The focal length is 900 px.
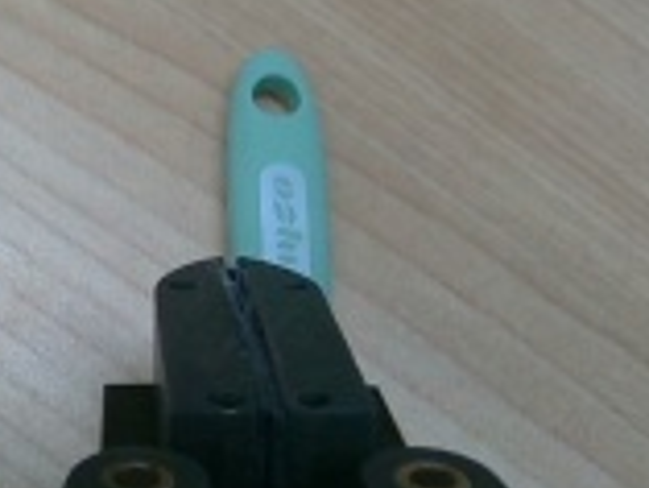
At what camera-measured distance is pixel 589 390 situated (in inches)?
5.76

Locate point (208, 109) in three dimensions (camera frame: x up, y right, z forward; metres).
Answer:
(0.022, -0.019, 0.144)

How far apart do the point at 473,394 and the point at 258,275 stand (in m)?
0.05

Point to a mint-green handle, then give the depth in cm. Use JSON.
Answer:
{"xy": [274, 184], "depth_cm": 13.8}

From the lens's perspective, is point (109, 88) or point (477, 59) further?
point (477, 59)

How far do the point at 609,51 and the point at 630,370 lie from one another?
2.25 inches

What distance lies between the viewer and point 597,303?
0.15m

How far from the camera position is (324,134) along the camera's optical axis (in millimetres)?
148

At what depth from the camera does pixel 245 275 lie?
10.8cm

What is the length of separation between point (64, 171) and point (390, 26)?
62 millimetres

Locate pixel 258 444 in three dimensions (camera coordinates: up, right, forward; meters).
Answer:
(-0.018, -0.006, 0.079)

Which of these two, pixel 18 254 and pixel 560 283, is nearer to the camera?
pixel 18 254

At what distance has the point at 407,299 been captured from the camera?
5.62 inches

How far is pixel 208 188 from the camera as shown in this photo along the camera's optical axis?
14.0 centimetres

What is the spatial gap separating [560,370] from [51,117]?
88mm

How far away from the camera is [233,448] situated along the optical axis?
7.8cm

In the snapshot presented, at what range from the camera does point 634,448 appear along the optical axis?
0.476 ft
